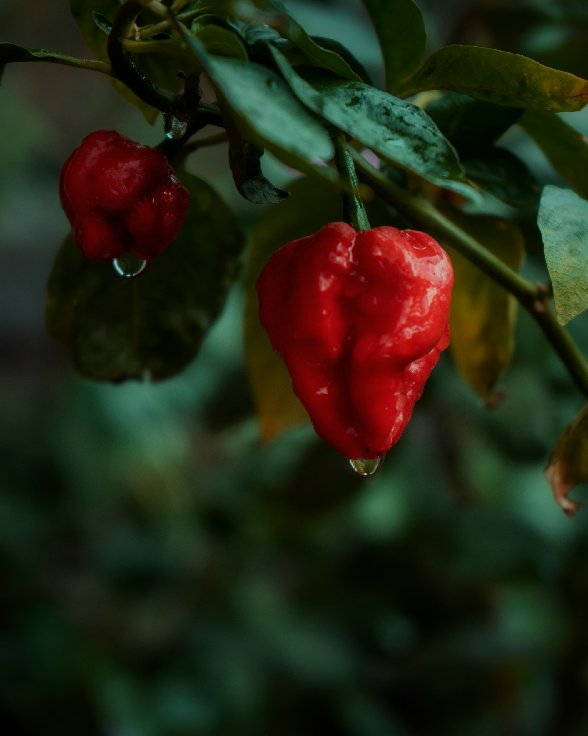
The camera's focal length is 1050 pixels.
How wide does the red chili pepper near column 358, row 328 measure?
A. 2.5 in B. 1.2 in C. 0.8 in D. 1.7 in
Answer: D
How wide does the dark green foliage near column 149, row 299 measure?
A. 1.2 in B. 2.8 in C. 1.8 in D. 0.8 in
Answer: C
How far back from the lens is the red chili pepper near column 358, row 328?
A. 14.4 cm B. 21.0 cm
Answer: B
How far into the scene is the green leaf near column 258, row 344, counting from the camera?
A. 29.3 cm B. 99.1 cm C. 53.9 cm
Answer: A
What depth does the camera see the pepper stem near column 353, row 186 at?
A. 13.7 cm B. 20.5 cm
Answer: B
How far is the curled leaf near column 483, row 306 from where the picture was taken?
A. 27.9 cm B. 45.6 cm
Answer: A
